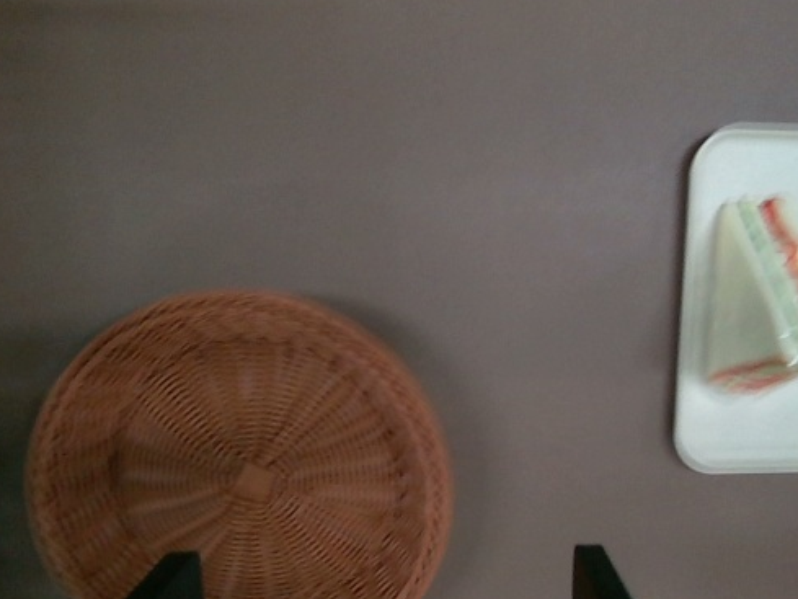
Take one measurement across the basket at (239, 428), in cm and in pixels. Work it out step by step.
Actual size ≈ 28.9 cm
Edge pixels: (61, 378), (426, 587)
Size in pixels = √((426 − 61)² + (587 − 378)²) = 421 px
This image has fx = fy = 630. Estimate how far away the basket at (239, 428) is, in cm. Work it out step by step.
Depth = focal length × actual size / size in pixels = 630 × 28.9 / 421 = 43.2 cm
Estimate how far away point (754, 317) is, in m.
0.43
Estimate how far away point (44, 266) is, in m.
0.46
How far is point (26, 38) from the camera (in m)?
0.44
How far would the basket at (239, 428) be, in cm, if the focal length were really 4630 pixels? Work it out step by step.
Depth = focal length × actual size / size in pixels = 4630 × 28.9 / 421 = 317.8 cm
